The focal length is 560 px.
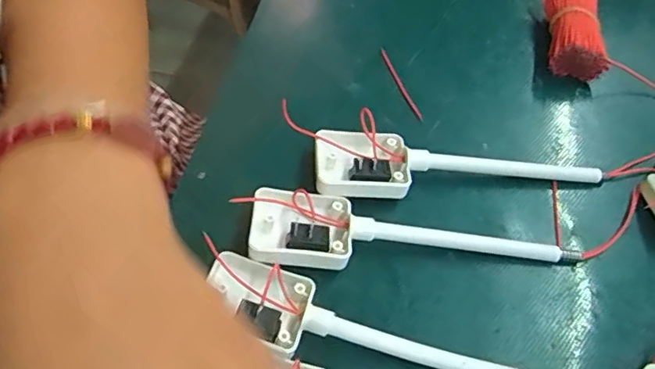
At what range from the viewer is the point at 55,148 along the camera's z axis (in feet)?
0.574

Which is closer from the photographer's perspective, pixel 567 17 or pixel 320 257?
pixel 320 257

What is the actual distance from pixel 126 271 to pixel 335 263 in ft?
0.374

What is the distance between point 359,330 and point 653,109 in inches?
9.08

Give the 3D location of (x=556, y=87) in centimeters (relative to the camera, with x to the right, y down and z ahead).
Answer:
(13.8, -5.9, 33.5)

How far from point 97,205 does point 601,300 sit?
9.08 inches

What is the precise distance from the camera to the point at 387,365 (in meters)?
0.243

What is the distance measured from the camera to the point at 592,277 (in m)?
0.275

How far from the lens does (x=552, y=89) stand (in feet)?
1.094

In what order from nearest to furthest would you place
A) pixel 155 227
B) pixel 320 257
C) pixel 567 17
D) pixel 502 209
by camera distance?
pixel 155 227, pixel 320 257, pixel 502 209, pixel 567 17

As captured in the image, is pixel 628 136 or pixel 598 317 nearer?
pixel 598 317

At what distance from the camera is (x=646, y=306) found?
265mm

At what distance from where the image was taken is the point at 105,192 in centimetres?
17.7

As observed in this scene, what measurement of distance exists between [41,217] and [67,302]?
28mm

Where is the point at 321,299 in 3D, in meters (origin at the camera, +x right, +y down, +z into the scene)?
(-0.003, 0.052, 0.249)

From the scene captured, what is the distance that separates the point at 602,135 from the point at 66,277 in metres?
0.287

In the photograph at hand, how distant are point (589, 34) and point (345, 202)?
0.182 metres

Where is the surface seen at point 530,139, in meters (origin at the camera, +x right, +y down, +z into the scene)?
(0.112, -0.025, 0.307)

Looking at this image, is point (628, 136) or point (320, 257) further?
point (628, 136)

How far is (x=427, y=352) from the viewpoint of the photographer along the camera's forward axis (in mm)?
242

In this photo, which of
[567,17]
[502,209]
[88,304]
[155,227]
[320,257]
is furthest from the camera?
[567,17]

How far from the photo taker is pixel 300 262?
0.839 ft

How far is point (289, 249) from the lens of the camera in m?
0.252
